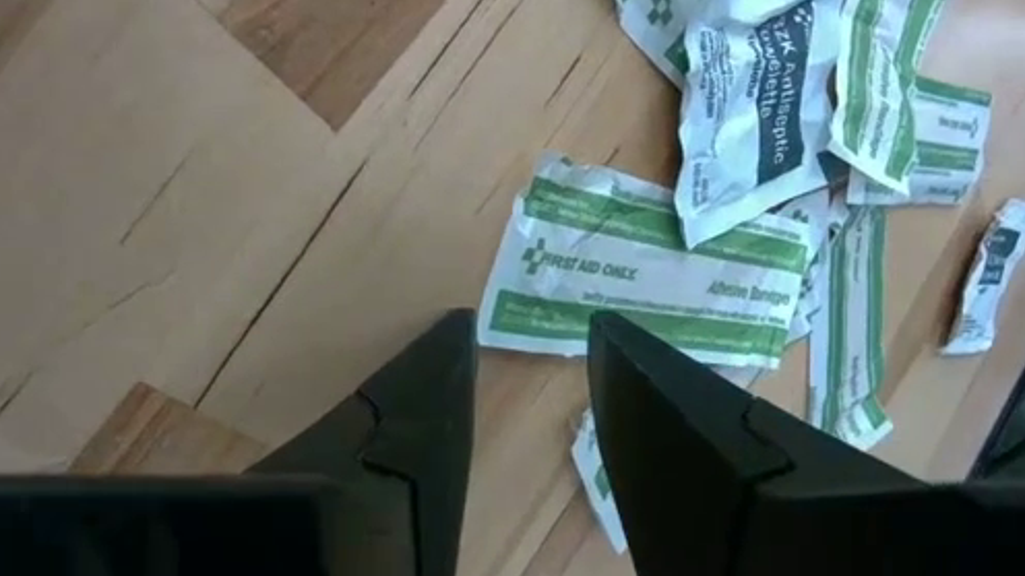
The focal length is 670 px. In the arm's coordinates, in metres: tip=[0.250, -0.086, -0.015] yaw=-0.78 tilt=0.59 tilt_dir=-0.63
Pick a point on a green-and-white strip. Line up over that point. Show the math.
Green-and-white strip: pixel (654, 277)
Going straight down, the gripper lands at: (498, 327)
Gap right in the picture ≈ 0.040 m
Gap up in the picture ≈ 0.001 m
Picture right, in the arm's axes = (cos(yaw), sin(yaw)) = (cos(-0.78), sin(-0.78)) = (0.711, -0.703)
Picture up, in the arm's axes = (-sin(yaw), cos(yaw)) = (0.703, 0.711)
Move = gap right × picture right + gap up × picture up = 0.040 × (0.711, -0.703) + 0.001 × (0.703, 0.711) = (0.029, -0.027) m
New position = tip + move = (0.250, -0.086) + (0.029, -0.027) = (0.279, -0.113) m
Distance to move = √(0.029² + (-0.027)²) = 0.040 m
Already lined up (within 0.02 m)? 0.040 ≥ 0.02, so no
